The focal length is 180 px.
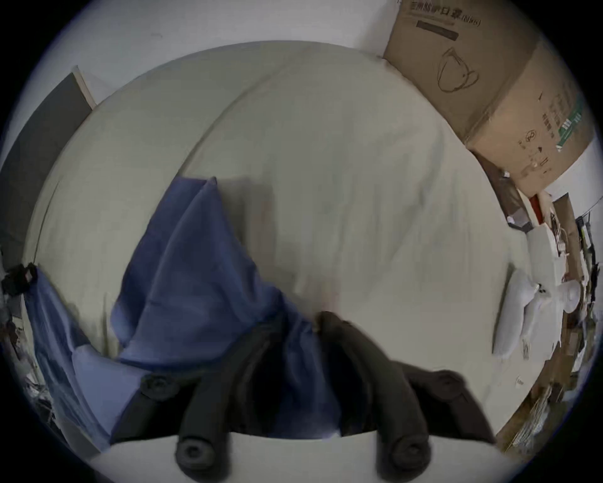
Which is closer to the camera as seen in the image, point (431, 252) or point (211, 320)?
point (211, 320)

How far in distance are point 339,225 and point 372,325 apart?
6.7 centimetres

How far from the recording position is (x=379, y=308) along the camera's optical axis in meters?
0.101

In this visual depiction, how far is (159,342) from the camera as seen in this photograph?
8.4cm

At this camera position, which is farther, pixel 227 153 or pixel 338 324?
pixel 227 153

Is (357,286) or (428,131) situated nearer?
(357,286)

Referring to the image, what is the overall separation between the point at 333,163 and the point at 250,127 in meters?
0.088

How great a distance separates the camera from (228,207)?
0.114 m

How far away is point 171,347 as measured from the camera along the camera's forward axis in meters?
0.084

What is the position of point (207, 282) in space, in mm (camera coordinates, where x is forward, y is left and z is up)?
(103, 61, -26)

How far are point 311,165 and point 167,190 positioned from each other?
12.0 cm

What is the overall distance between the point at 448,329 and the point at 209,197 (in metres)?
0.210

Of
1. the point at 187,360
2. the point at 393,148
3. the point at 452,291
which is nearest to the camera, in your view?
the point at 187,360

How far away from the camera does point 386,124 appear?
0.169m

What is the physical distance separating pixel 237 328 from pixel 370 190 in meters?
0.136

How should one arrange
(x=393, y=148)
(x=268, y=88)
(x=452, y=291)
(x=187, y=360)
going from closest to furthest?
(x=187, y=360)
(x=452, y=291)
(x=393, y=148)
(x=268, y=88)

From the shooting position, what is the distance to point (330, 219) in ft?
0.384

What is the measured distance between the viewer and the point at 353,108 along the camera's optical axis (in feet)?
0.566

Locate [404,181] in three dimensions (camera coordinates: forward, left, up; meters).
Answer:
(0.138, -0.093, 0.054)

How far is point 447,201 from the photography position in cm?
14.0

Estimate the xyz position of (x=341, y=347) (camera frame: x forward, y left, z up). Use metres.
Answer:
(0.067, -0.017, -0.046)

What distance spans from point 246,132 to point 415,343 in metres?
0.220

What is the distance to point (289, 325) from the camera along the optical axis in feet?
0.308
